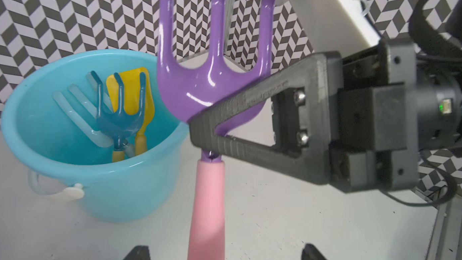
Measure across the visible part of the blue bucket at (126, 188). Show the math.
Real size ≈ 25.2 cm
Opposite edges: (62, 58), (135, 219)
Apparent size = √((135 − 62)² + (219 − 58)²) = 177 px
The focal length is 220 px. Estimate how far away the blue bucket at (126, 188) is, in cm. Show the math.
Depth = focal length × real size ÷ apparent size = 220 × 25.2 ÷ 177 = 31.3 cm
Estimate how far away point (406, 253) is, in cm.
38.7
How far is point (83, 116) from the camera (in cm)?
35.9
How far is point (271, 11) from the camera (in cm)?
14.4
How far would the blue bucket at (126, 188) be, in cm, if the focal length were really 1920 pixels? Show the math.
Depth = focal length × real size ÷ apparent size = 1920 × 25.2 ÷ 177 = 273.4 cm
